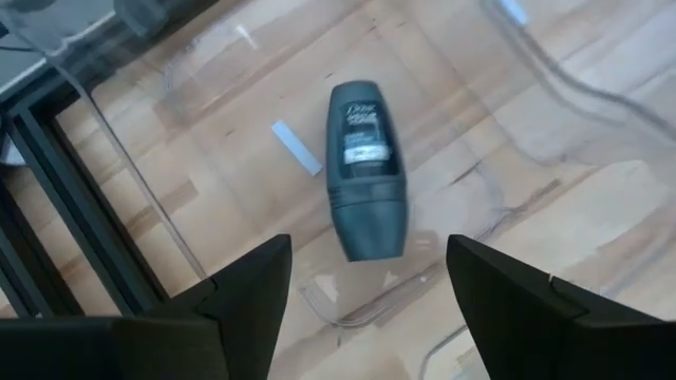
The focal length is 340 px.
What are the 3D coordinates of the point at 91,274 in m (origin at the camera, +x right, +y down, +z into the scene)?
(-0.170, 0.056, 0.230)

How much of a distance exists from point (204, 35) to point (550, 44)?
24.0cm

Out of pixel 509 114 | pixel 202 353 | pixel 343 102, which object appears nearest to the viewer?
pixel 202 353

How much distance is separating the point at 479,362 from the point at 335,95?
7.54 inches

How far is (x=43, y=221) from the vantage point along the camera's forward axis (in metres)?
0.235

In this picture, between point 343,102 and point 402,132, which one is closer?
point 343,102

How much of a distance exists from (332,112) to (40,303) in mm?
219

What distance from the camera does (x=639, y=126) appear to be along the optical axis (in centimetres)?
22.2

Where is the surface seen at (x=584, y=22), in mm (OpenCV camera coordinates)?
(165, -116, 229)

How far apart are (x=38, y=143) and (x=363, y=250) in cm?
22.3

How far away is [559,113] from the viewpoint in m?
0.225

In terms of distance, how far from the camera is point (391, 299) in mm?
221

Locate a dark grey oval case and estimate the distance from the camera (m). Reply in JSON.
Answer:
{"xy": [363, 168], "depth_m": 0.186}

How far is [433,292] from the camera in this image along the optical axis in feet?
0.723

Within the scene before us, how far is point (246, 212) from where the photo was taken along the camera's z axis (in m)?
0.231

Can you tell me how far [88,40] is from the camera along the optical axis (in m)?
0.220

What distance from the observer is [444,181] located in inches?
8.90

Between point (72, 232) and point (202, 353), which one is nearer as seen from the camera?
point (202, 353)
